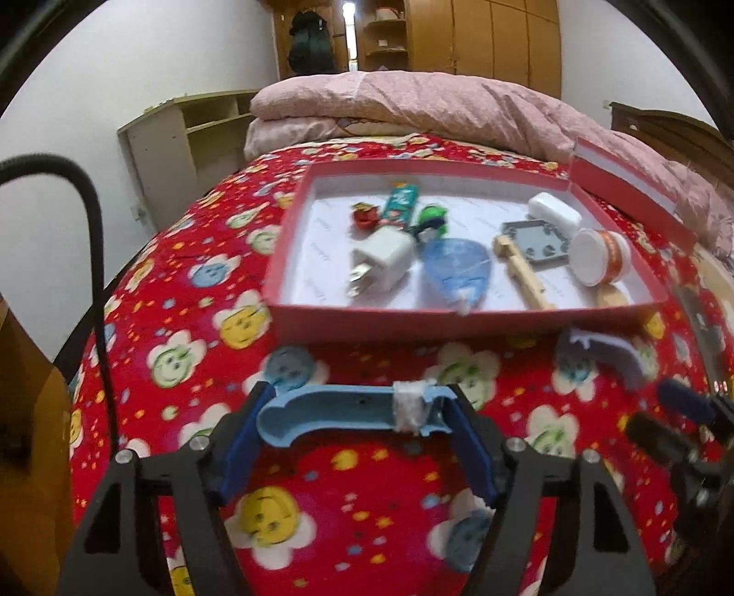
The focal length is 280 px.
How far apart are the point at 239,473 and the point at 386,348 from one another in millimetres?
92

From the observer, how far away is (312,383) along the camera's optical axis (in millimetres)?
132

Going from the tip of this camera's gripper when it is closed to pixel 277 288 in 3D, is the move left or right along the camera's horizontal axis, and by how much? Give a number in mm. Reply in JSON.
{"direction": "left", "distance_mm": 39}

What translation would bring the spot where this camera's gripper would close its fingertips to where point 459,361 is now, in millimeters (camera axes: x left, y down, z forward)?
(-53, -11, 3)

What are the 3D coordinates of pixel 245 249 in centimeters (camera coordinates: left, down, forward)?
(8.2, -4.8, 19.6)

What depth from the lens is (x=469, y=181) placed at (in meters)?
0.23

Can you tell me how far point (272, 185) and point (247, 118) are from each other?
6.284 ft

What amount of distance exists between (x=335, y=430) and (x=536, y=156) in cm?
81.1

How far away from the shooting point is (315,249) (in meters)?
0.19

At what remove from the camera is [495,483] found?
0.198ft

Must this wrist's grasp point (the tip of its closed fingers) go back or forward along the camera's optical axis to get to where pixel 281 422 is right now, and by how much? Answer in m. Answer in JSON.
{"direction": "back", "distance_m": 0.031}

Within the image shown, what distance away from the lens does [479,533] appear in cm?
8.0

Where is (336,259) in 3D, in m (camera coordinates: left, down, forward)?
(0.012, -0.036, 0.183)

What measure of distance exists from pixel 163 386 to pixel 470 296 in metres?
0.16

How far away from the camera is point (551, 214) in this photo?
0.635 feet

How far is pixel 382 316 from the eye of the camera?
11.7cm

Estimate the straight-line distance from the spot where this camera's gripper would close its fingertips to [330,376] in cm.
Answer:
1.3

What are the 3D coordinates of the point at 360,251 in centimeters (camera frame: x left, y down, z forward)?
(-0.3, -3.4, 15.0)

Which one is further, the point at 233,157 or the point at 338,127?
the point at 233,157

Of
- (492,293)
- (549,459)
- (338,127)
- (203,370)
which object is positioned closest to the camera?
(549,459)

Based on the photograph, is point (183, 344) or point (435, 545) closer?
point (435, 545)

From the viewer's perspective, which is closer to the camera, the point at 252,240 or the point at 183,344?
the point at 183,344

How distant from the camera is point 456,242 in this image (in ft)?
0.51

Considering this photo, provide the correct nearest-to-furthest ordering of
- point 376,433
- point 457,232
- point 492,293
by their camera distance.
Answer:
point 376,433 < point 492,293 < point 457,232

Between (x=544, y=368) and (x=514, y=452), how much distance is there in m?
0.08

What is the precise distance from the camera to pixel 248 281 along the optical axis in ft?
0.57

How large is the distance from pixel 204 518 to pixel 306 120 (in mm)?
806
